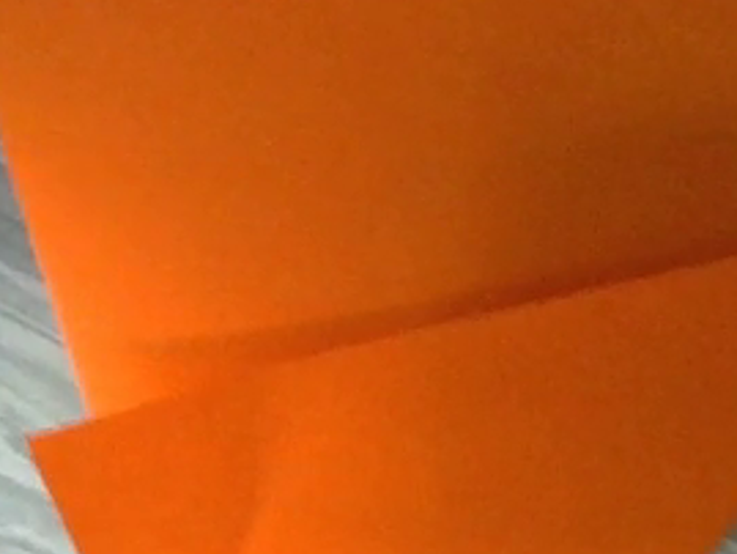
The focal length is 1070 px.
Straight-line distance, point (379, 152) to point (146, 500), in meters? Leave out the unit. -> 0.05
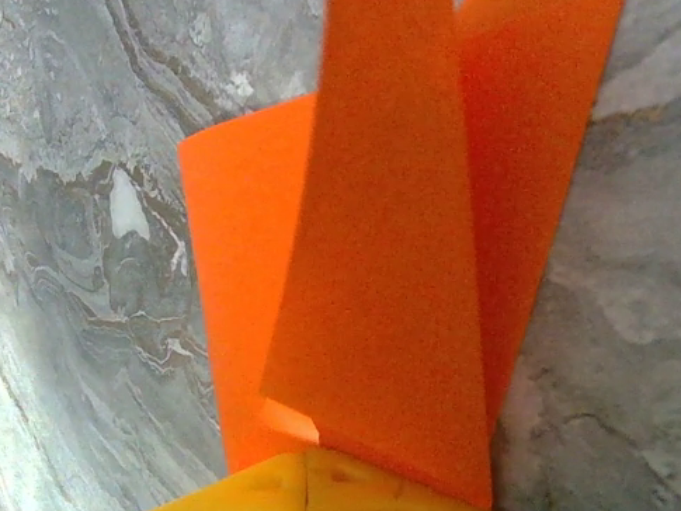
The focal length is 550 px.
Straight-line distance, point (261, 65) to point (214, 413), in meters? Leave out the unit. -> 0.07
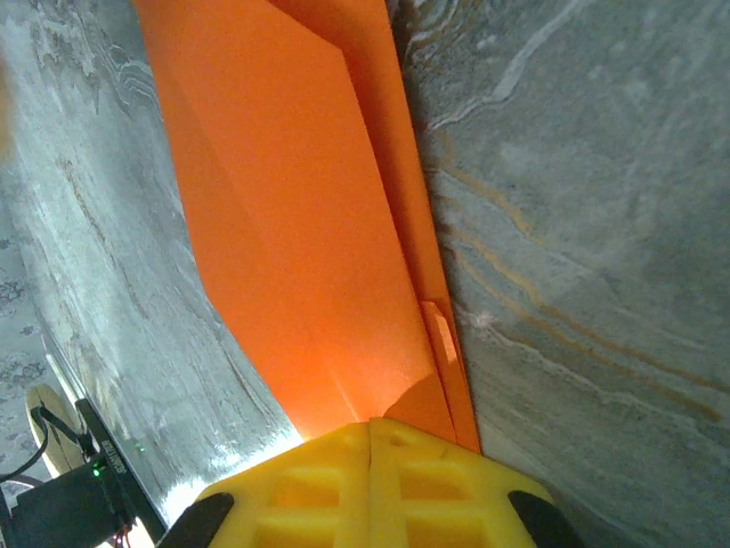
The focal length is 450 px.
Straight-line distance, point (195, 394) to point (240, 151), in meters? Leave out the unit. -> 0.11
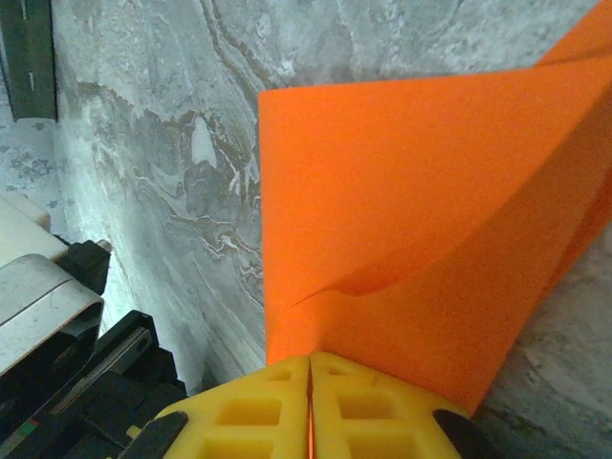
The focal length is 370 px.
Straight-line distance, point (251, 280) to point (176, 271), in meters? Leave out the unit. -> 0.08
